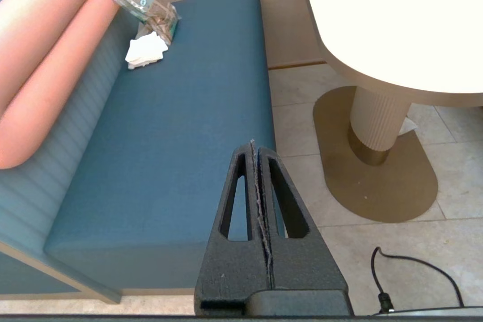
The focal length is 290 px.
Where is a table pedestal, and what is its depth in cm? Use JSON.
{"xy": [378, 169], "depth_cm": 112.8}
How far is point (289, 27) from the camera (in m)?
1.454
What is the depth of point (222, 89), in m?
0.848
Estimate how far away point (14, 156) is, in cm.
55.8
